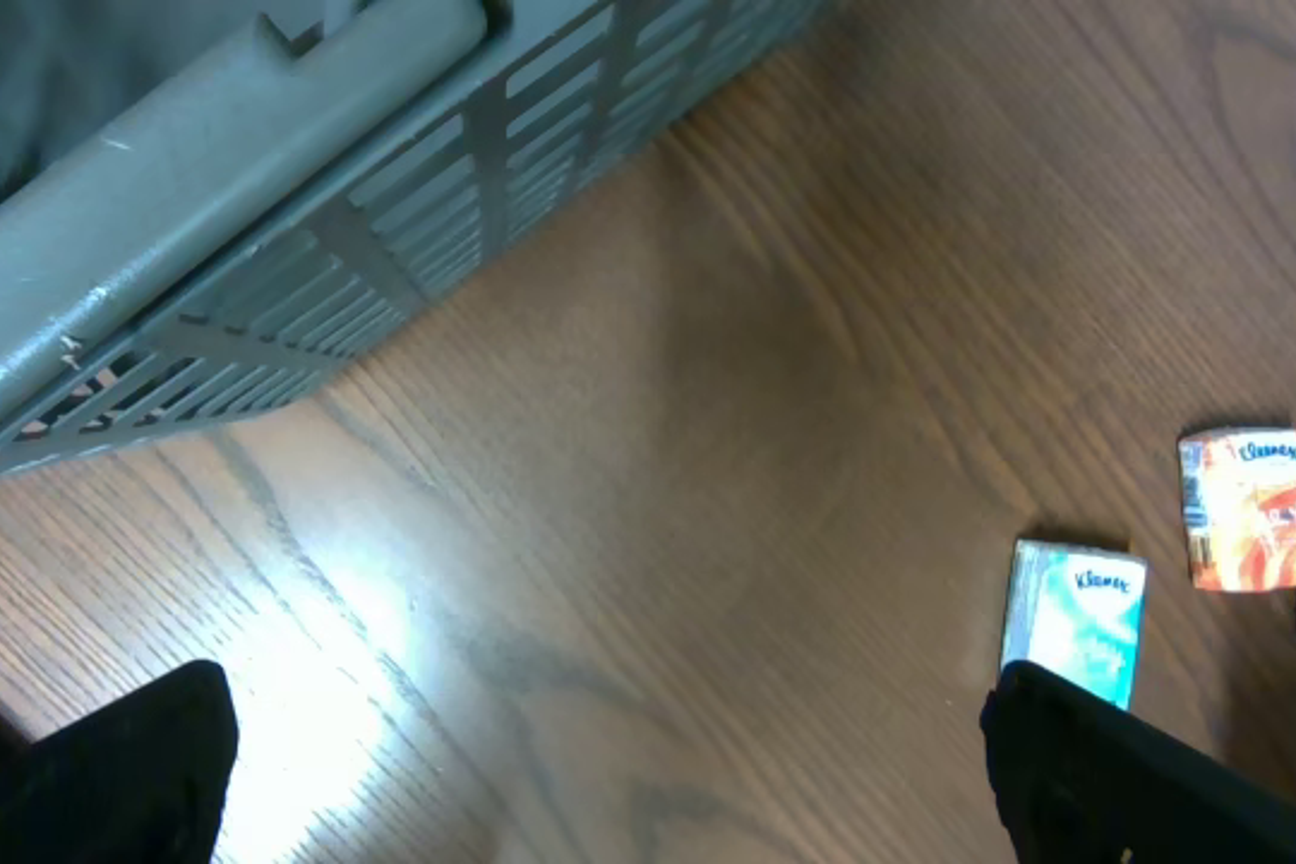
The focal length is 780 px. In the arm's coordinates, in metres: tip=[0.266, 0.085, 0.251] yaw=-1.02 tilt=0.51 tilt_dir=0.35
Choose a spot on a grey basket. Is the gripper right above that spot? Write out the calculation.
Grey basket: pixel (270, 190)
Where the gripper would land: (536, 532)
Offset right in the image: about -0.046 m
Offset up in the image: about 0.070 m
Image right, in the arm's axes = (cos(yaw), sin(yaw)) = (cos(-1.02), sin(-1.02)) = (0.523, -0.852)
Image up, in the arm's axes = (-sin(yaw), cos(yaw)) = (0.852, 0.523)
Move = offset right * image right + offset up * image up = -0.046 * (0.523, -0.852) + 0.070 * (0.852, 0.523) = (0.036, 0.076) m
Target = tip + move = (0.266, 0.085) + (0.036, 0.076) = (0.302, 0.161) m
Length of the move = sqrt(0.036^2 + 0.076^2) = 0.084 m
Lined up (within 0.02 m)? 0.084 >= 0.02, so no
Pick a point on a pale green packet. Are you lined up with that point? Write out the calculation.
Pale green packet: pixel (1074, 586)
Where the gripper would land: (536, 532)
Offset right in the image: about 0.237 m
Offset up in the image: about -0.021 m
Image right, in the arm's axes = (cos(yaw), sin(yaw)) = (cos(-1.02), sin(-1.02)) = (0.523, -0.852)
Image up, in the arm's axes = (-sin(yaw), cos(yaw)) = (0.852, 0.523)
Move = offset right * image right + offset up * image up = 0.237 * (0.523, -0.852) + (-0.021) * (0.852, 0.523) = (0.106, -0.213) m
Target = tip + move = (0.266, 0.085) + (0.106, -0.213) = (0.372, -0.128) m
Length of the move = sqrt(0.106^2 + (-0.213)^2) = 0.238 m
Lined up (within 0.02 m)? 0.238 >= 0.02, so no
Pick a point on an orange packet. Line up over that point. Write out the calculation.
Orange packet: pixel (1251, 466)
Where the gripper would land: (536, 532)
Offset right in the image: about 0.327 m
Offset up in the image: about 0.033 m
Image right, in the arm's axes = (cos(yaw), sin(yaw)) = (cos(-1.02), sin(-1.02)) = (0.523, -0.852)
Image up, in the arm's axes = (-sin(yaw), cos(yaw)) = (0.852, 0.523)
Move = offset right * image right + offset up * image up = 0.327 * (0.523, -0.852) + 0.033 * (0.852, 0.523) = (0.199, -0.261) m
Target = tip + move = (0.266, 0.085) + (0.199, -0.261) = (0.465, -0.176) m
Length of the move = sqrt(0.199^2 + (-0.261)^2) = 0.328 m
Already lined up (within 0.02 m)? 0.328 >= 0.02, so no
